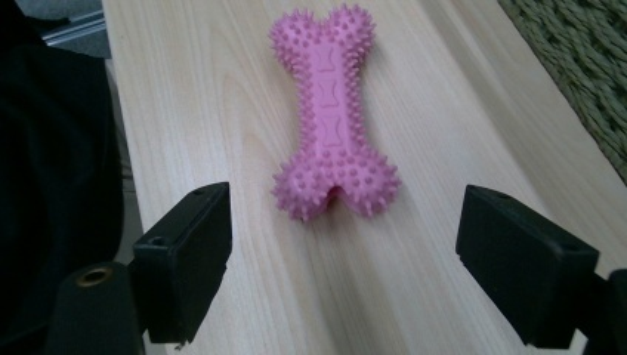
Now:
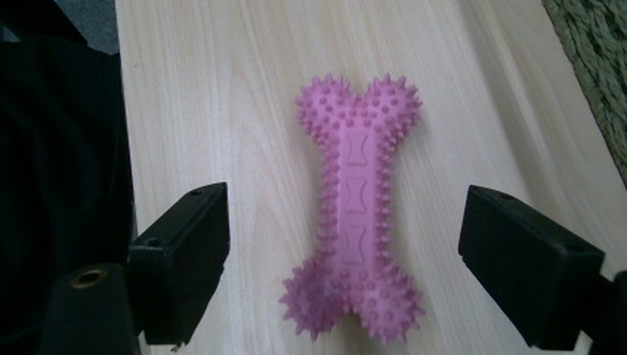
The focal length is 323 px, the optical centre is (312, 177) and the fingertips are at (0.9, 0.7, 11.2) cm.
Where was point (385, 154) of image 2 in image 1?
[349, 62]
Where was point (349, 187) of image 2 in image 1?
[321, 88]
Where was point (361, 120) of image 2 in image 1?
[326, 38]
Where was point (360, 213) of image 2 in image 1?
[333, 106]
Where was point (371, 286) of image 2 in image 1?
[351, 159]
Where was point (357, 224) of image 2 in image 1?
[332, 114]
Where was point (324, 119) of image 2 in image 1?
[294, 40]
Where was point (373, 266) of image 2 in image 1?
[350, 144]
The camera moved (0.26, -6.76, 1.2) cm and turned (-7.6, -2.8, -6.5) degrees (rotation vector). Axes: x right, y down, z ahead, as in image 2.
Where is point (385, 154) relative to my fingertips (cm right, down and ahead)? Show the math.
Same point in image 1: (349, 62)
Lens distortion: small
With the camera's turn undone = (349, 62) rotated by (7.6, 2.8, 6.5) degrees = (384, 16)
Parallax in y = 16 − 154 = -138 px
Pixels from centre = 16 − 177 = -161 px
Depth = (focal length × move down − pixels from centre × move ahead) / parallax = (323 × (-6.76) − (-161) × 1.2) / (-138) = (-2183.48 − (-193.2)) / (-138) = -1990.28 / (-138) = 14.4 cm
Right of the camera = (x − centre x) × depth / focal length = (385 − 312) × 14.4 / 323 = 3.3 cm
Down from the camera = (y − centre y) × depth / focal length = (154 − 177) × 14.4 / 323 = -1.0 cm
From the fingertips = (right, down, depth) − fingertips = (3.3, -1.0, 14.4) − (0.9, 0.7, 11.2) = (2.4, -1.7, 3.2) cm
Between the fingers? no
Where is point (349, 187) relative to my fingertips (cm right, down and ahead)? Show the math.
Same point in image 1: (321, 88)
Lens distortion: small
With the camera's turn undone = (321, 88) rotated by (7.6, 2.8, 6.5) degrees = (351, 42)
Parallax in y = 42 − 187 = -145 px
Pixels from centre = 42 − 177 = -135 px
Depth = (focal length × move down − pixels from centre × move ahead) / parallax = (323 × (-6.76) − (-135) × 1.2) / (-145) = (-2183.48 − (-162)) / (-145) = -2021.48 / (-145) = 13.9 cm
Right of the camera = (x − centre x) × depth / focal length = (349 − 312) × 13.9 / 323 = 1.6 cm
Down from the camera = (y − centre y) × depth / focal length = (187 − 177) × 13.9 / 323 = 0.4 cm
From the fingertips = (right, down, depth) − fingertips = (1.6, 0.4, 13.9) − (0.9, 0.7, 11.2) = (0.7, -0.3, 2.7) cm
Between the fingers? no
